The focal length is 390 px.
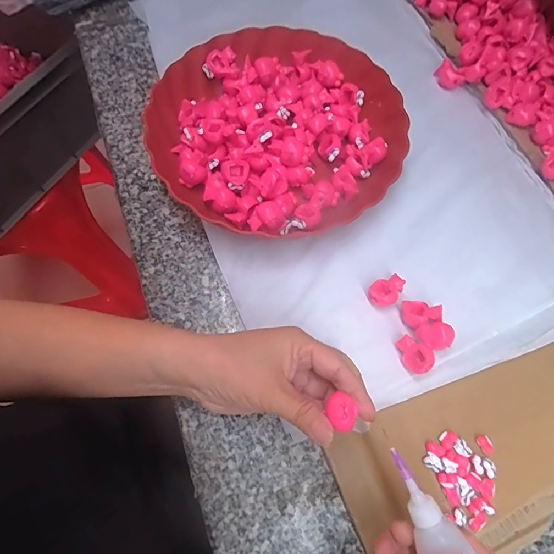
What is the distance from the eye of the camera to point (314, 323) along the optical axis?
343mm

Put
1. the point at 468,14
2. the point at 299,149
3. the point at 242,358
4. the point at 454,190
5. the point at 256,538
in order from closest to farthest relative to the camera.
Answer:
the point at 242,358
the point at 256,538
the point at 299,149
the point at 454,190
the point at 468,14

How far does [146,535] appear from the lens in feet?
0.958

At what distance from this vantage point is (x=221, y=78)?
41.4 centimetres

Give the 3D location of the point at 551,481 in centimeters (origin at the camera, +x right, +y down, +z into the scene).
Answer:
(21.9, 16.3, 31.2)

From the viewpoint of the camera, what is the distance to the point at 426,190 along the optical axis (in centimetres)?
39.8

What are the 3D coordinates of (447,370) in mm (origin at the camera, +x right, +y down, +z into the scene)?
(142, 78, 328)

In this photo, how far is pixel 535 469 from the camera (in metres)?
0.313

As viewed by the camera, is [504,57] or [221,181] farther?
[504,57]

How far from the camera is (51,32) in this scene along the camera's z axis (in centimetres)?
81.2

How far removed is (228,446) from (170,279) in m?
0.157

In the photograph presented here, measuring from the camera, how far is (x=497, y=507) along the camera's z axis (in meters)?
0.303

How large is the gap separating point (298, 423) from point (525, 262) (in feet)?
0.886

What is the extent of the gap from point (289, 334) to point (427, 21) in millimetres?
451

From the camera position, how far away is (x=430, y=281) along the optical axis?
363 mm

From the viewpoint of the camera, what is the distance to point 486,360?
0.330 m

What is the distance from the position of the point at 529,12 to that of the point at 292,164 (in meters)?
0.333

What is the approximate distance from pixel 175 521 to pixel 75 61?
0.606m

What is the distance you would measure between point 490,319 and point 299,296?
0.556 ft

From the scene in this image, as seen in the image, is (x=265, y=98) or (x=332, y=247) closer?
(x=332, y=247)

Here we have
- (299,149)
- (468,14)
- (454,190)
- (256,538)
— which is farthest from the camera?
(468,14)

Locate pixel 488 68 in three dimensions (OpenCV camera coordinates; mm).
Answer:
(232, -229, 431)

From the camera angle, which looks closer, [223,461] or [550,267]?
[223,461]
